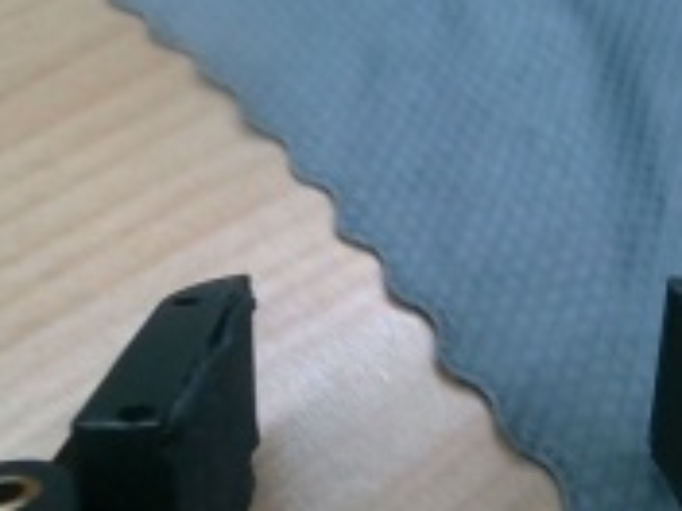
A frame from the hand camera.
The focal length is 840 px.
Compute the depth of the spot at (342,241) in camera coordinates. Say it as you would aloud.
One hundred thirty millimetres.

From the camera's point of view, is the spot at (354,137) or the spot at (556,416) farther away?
The spot at (354,137).

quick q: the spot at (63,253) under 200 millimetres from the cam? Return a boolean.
True

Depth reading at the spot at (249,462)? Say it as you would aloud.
One hundred seven millimetres.

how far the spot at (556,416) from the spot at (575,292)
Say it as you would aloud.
Twenty-one millimetres.

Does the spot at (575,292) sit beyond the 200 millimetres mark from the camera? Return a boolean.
False

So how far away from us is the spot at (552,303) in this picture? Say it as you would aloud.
One hundred twenty-four millimetres.

